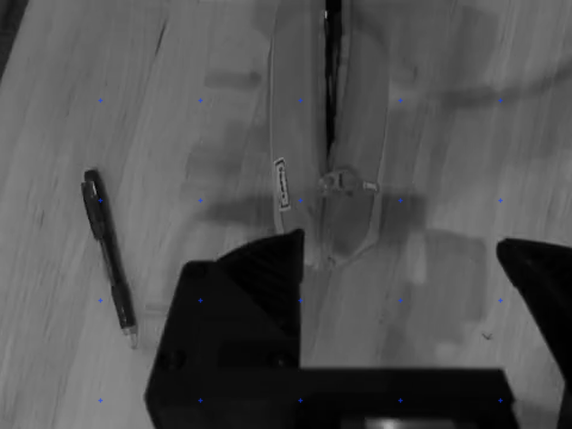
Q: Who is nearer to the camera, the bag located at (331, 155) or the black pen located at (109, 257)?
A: the bag
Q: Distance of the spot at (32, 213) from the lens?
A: about 14.2 inches
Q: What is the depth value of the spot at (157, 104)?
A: about 14.2 inches
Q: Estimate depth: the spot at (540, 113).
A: about 13.5 inches
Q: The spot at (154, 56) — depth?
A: about 14.4 inches
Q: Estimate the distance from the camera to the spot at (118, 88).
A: about 14.3 inches
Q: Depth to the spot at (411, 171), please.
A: about 13.6 inches
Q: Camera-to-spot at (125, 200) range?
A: about 14.0 inches
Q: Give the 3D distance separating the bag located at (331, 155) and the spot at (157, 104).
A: about 6.8 inches
